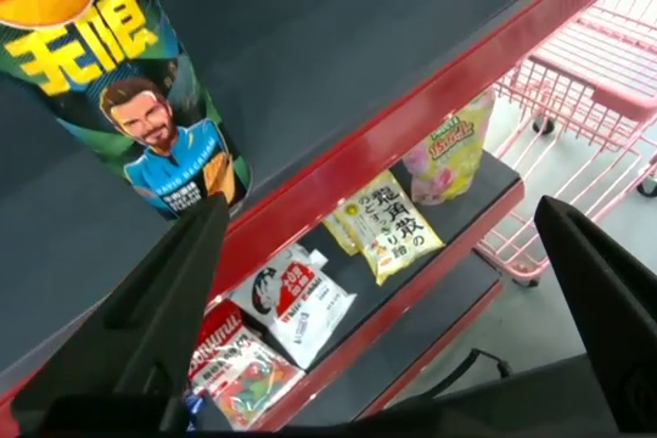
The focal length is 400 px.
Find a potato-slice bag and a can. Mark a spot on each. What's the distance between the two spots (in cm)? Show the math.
Potato-slice bag: pixel (388, 229), depth ≈ 67.6 cm
Can: pixel (94, 54), depth ≈ 15.4 cm
Offset across the image ≈ 17.4 cm
Depth offset = 67.6 - 15.4 = 52.2 cm
Total distance = √(offset across the image² + depth offset²) = √(17.4² + 52.2²) = 55.0 cm
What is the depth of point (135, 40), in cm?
16.1
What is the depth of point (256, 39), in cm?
34.8
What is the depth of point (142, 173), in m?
0.20
